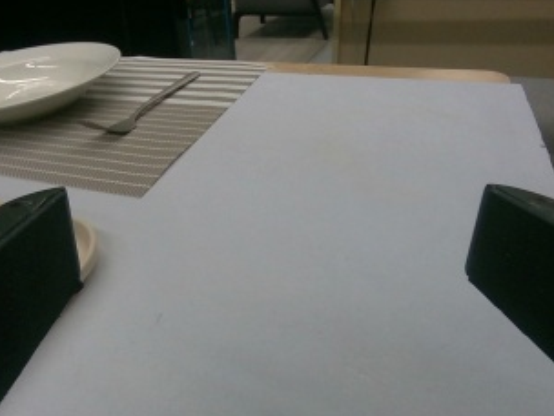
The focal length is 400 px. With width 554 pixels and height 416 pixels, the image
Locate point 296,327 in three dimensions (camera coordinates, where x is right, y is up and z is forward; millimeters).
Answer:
(8, -51, 170)

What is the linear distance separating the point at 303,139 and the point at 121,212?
0.485 feet

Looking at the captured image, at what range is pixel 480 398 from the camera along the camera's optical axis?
0.471 feet

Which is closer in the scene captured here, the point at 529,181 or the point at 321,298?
the point at 321,298

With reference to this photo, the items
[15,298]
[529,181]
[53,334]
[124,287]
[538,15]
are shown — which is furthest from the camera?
[538,15]

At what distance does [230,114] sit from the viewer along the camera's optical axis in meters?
0.359

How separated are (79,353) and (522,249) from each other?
16.4cm

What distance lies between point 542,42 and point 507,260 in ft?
5.102

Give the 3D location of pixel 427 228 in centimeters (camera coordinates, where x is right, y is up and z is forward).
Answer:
(8.0, -1.1, 21.9)

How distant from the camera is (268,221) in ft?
0.756

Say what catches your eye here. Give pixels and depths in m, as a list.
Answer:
- striped placemat [59, 139]: 0.331 m
- white deep plate [10, 83]: 0.429 m
- fork [141, 108]: 0.369 m
- pale blue cloth [350, 192]: 0.251 m

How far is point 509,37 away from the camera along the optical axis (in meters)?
1.329

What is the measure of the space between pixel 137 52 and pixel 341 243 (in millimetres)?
1469

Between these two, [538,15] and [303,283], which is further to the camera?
[538,15]

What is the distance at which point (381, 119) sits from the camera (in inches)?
13.09

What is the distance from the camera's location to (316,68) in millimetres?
487

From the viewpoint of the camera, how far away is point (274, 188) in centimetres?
25.7

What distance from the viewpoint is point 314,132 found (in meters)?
0.320
